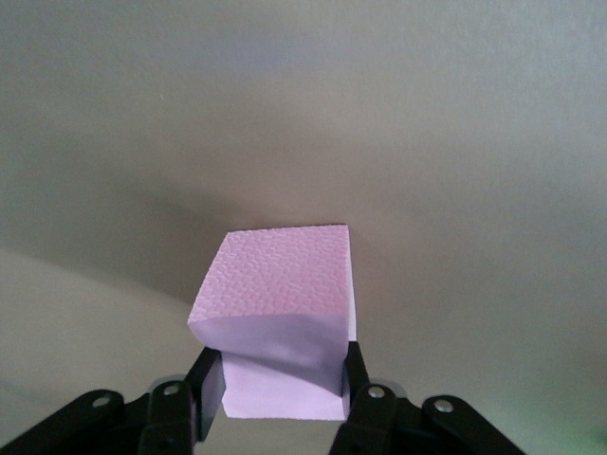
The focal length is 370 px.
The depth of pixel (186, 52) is 0.139 m.
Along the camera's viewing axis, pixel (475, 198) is 0.161 m out.
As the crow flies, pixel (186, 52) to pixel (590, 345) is 0.248 m.
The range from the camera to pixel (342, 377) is 0.140 m.
